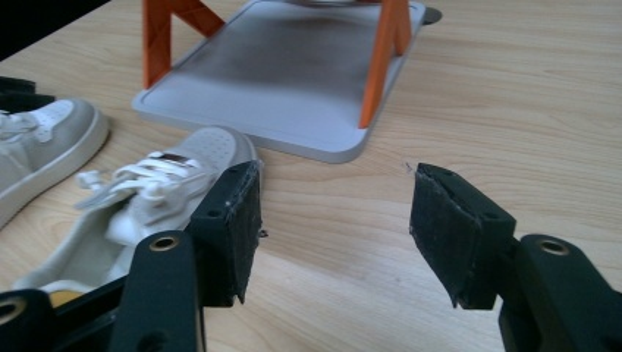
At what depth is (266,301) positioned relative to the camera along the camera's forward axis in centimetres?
18.1

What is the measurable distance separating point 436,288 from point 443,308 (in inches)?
0.43

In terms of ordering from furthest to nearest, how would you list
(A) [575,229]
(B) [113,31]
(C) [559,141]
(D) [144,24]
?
(B) [113,31] > (D) [144,24] > (C) [559,141] > (A) [575,229]

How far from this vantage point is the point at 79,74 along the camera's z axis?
0.393 metres

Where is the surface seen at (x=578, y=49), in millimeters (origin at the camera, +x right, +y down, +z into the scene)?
(247, -117, 292)

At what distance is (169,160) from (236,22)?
0.289 meters

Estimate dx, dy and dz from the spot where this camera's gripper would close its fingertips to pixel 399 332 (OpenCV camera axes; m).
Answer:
(0.036, 0.073, 0.048)

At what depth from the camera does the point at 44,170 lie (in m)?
0.256

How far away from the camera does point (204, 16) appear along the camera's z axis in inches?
14.74

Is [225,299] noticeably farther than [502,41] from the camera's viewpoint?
No

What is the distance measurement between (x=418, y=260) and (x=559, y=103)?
0.183 meters

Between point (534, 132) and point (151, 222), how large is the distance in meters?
0.260

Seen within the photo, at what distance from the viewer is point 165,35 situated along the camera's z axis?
0.333m

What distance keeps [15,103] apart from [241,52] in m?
0.223

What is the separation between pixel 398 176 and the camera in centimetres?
22.5

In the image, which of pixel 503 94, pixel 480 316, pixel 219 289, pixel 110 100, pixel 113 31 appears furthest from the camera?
pixel 113 31

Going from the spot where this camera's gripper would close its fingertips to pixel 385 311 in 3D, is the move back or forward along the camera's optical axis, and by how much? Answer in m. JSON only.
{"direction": "forward", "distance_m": 0.056}

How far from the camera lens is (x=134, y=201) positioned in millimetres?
158

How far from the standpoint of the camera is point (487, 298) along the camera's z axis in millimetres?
71

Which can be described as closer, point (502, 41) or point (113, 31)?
point (502, 41)

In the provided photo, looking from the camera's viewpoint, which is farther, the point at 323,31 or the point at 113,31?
the point at 113,31

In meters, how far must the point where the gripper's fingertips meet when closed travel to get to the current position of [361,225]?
0.098

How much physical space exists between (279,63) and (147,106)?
0.137 meters

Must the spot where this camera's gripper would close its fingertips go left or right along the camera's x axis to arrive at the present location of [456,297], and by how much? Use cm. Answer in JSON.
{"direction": "right", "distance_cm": 2.6}

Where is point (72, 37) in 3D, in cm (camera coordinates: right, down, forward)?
(-35.7, -20.8, 47.5)

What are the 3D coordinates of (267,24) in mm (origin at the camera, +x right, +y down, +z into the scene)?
(-53, -188, 394)

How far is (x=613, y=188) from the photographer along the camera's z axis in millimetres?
196
